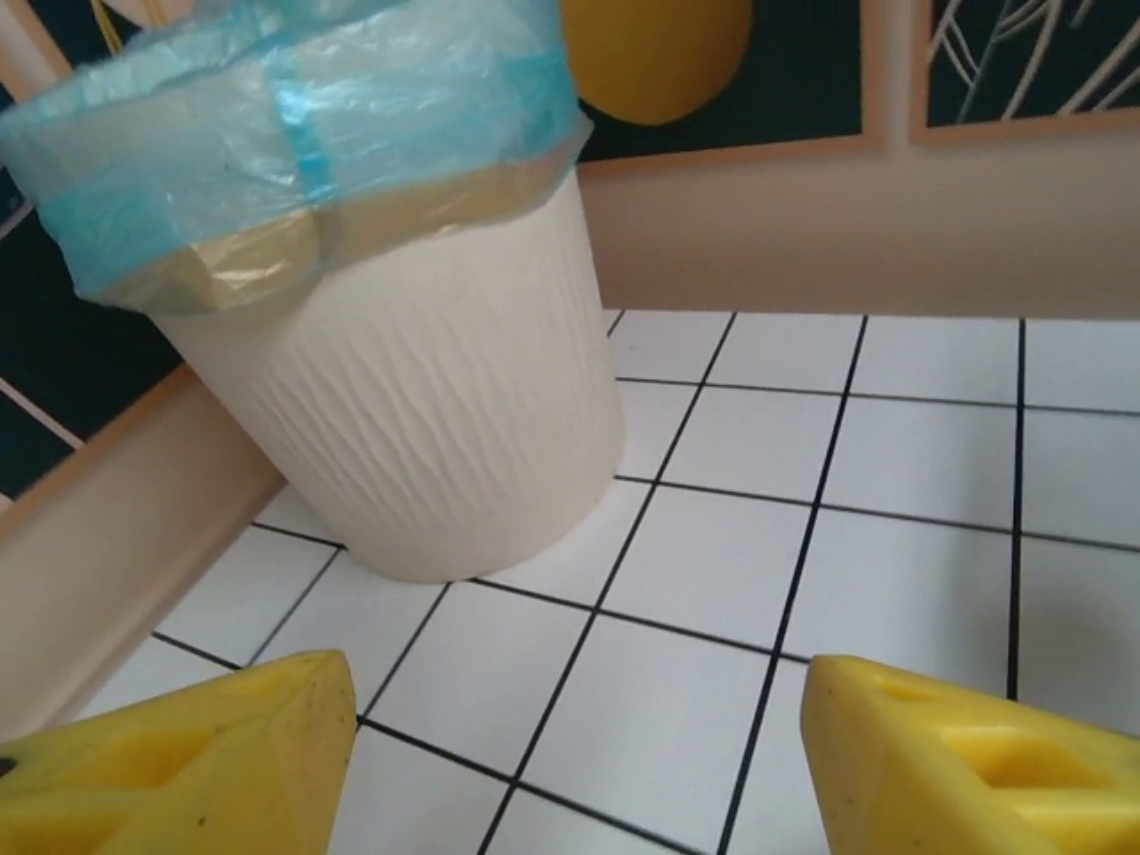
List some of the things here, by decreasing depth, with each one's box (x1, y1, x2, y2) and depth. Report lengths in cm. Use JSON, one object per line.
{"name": "white trash bin", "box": [155, 175, 623, 582], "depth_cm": 34.5}
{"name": "blue plastic bag", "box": [0, 0, 588, 314], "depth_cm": 23.9}

